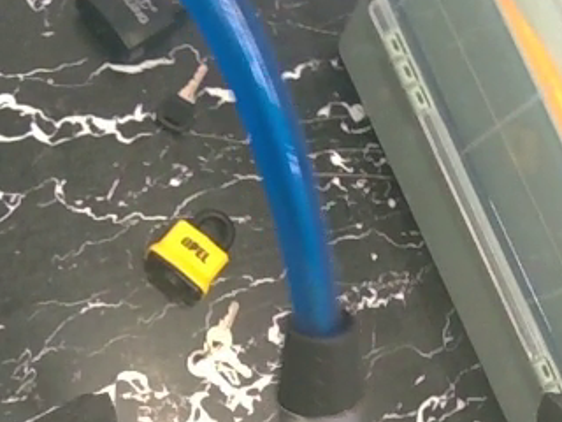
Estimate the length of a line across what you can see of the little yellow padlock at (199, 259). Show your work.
Real size ≈ 4.6 cm
Edges: (169, 229), (217, 277)
Size in pixels = √((217 - 169)² + (277 - 229)²) = 68 px
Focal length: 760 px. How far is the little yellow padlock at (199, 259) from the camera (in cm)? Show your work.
Distance = focal length × real size / size in pixels = 760 × 4.6 / 68 = 51.4 cm
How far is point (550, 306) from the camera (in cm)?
49.2
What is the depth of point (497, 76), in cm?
46.4
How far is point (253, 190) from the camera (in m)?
0.577
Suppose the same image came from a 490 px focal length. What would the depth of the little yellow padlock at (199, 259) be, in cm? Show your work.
Distance = focal length × real size / size in pixels = 490 × 4.6 / 68 = 33.1 cm
